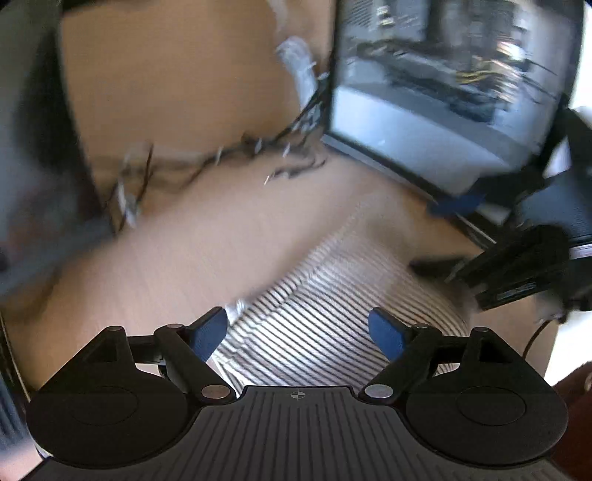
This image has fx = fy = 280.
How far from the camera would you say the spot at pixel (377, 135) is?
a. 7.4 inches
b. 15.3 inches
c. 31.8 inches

b

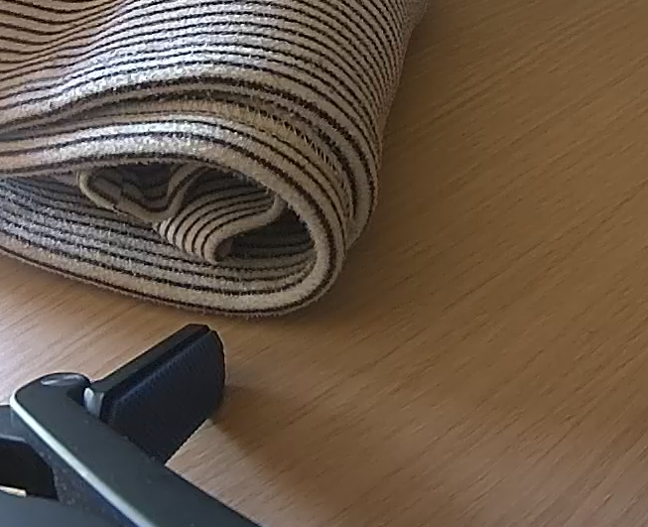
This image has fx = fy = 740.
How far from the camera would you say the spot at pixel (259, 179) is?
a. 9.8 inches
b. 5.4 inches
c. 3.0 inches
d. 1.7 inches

b

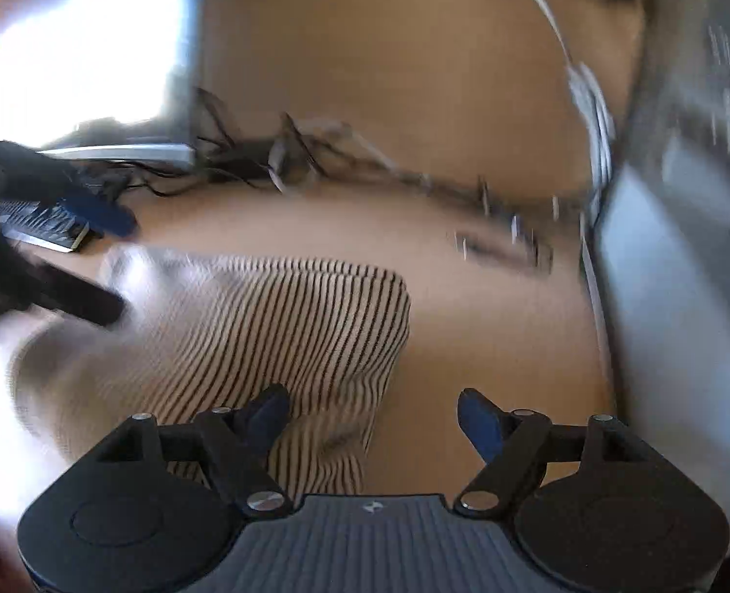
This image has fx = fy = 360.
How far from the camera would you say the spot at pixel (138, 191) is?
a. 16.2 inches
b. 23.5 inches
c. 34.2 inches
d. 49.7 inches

a

